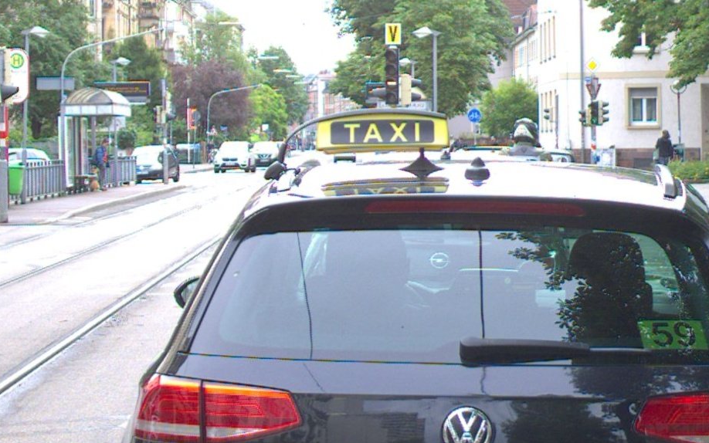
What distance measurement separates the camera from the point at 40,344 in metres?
20.1

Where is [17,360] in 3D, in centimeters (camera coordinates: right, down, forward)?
(-234, 96, 1860)

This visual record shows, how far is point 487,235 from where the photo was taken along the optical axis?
615cm

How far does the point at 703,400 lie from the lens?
5.86m

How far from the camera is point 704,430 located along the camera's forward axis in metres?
5.80

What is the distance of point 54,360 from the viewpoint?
1895 centimetres

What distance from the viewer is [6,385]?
16.8 m

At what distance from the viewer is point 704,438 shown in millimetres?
5775

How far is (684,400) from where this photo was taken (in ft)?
19.1

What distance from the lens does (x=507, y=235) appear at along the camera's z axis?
6.16 metres
